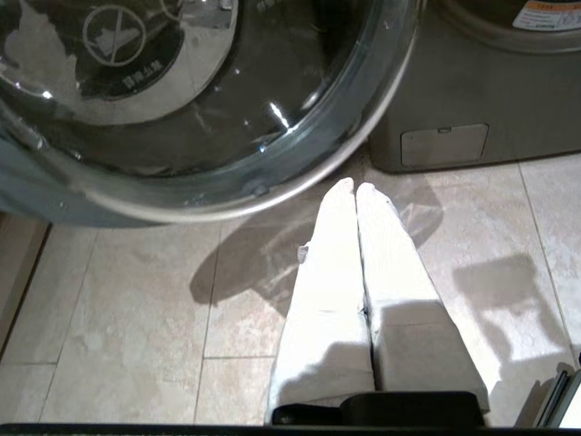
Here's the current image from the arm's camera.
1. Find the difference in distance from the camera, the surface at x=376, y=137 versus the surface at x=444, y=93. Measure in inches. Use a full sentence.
Seen from the camera, the surface at x=376, y=137 lies further off than the surface at x=444, y=93 by about 5.2 inches.
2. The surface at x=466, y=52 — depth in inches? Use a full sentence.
In this image, the depth of the surface at x=466, y=52 is roughly 22.9 inches.
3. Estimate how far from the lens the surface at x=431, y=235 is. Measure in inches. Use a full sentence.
The image puts the surface at x=431, y=235 at a depth of 31.1 inches.
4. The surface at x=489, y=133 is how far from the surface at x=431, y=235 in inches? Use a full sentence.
The surface at x=489, y=133 lies at a distance from the surface at x=431, y=235 of about 8.9 inches.
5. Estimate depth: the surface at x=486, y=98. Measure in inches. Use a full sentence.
The estimated depth of the surface at x=486, y=98 from the camera is 25.9 inches.
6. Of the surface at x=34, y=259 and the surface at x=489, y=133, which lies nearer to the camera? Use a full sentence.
Checking the surface at x=34, y=259 against the surface at x=489, y=133, the one with less depth is the surface at x=489, y=133.
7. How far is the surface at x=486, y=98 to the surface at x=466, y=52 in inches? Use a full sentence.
The surface at x=486, y=98 and the surface at x=466, y=52 sit about 4.5 inches from each other.
